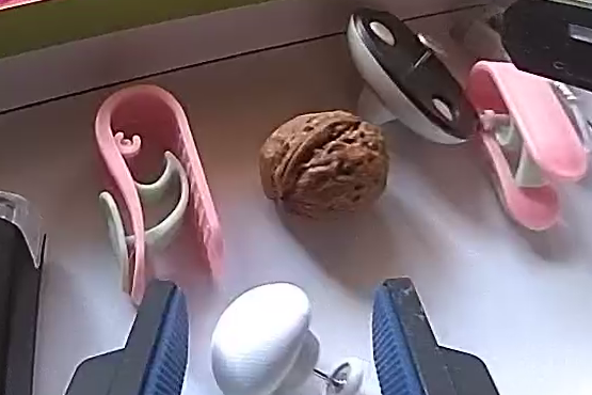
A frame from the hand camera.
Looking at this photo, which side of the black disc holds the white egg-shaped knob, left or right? Left.
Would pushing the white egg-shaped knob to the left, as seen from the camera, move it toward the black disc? No.
